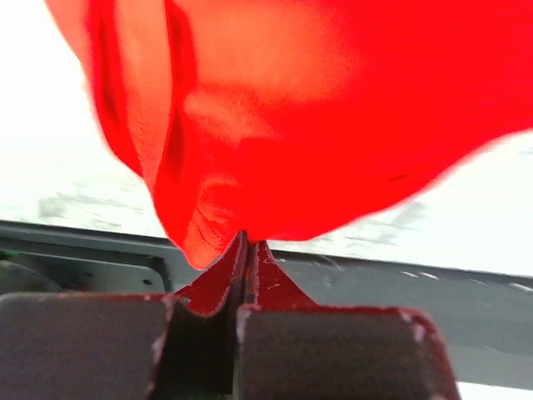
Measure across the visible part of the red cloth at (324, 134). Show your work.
Physical size ≈ 17.9 cm
Endpoints: (104, 134), (505, 134)
Size in pixels = 505 - 104 = 401 px
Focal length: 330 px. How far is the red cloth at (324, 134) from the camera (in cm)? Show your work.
Depth = focal length · physical size / size in pixels = 330 · 17.9 / 401 = 14.7 cm
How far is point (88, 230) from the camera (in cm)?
20.8
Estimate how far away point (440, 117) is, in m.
0.137
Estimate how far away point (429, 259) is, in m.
0.189
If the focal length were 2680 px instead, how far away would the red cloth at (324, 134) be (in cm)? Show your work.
Depth = focal length · physical size / size in pixels = 2680 · 17.9 / 401 = 119.6 cm
